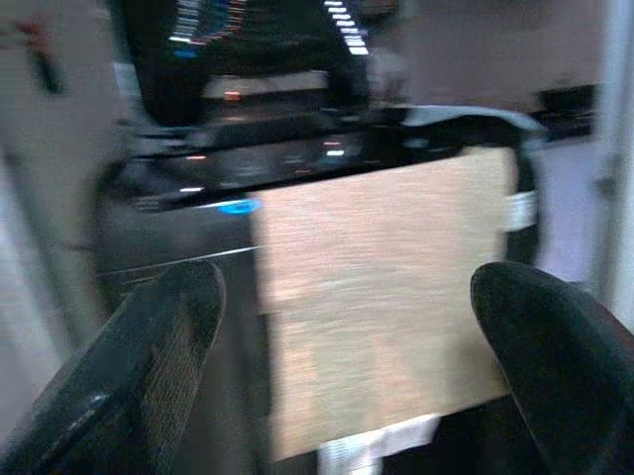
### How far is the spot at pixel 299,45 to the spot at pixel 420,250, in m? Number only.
0.437

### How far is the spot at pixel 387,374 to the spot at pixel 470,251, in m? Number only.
0.164

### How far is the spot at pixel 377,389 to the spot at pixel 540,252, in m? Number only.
0.285

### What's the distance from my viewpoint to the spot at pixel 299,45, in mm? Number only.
661

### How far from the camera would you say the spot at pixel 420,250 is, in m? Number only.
0.421

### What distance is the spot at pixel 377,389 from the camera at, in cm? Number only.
43.0

